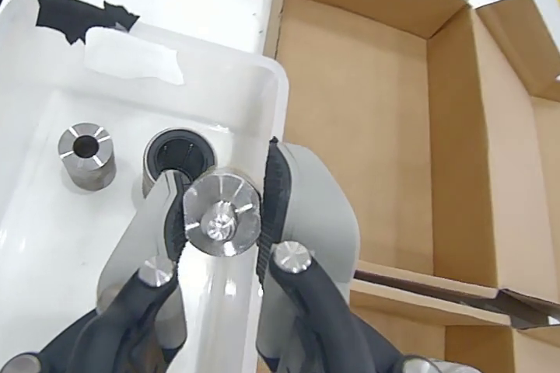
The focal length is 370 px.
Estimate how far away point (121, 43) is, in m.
0.27
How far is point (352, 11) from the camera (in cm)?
44.2
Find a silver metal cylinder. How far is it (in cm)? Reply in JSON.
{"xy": [85, 153], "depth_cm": 28.2}
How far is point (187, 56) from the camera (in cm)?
27.6
